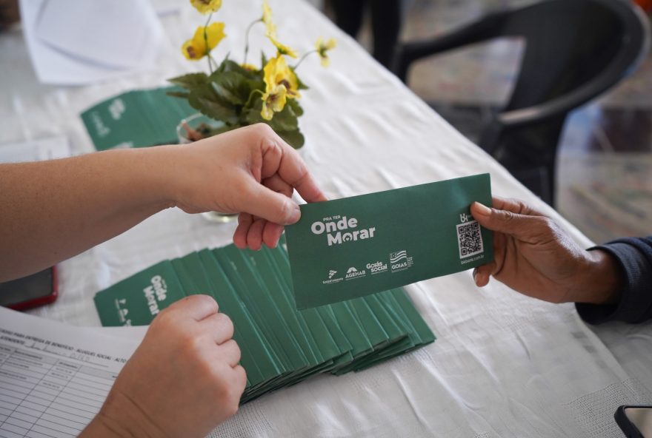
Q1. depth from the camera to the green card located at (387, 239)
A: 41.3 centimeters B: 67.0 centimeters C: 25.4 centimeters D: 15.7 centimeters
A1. B

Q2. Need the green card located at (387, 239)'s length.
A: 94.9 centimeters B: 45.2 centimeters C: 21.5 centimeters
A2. C

